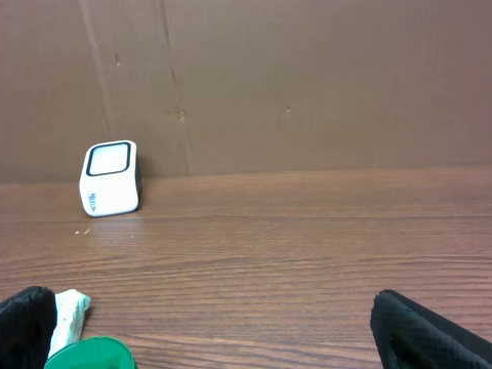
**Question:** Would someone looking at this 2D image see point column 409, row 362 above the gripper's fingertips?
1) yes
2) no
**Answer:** 2)

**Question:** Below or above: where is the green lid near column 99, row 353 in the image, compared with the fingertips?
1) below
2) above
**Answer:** 1)

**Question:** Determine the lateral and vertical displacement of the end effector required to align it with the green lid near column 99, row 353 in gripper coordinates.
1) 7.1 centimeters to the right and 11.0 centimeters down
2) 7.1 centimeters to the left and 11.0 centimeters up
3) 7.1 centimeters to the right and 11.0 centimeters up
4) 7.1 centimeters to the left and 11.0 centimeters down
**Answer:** 4)

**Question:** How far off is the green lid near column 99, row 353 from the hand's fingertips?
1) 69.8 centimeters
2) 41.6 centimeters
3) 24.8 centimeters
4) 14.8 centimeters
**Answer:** 4)

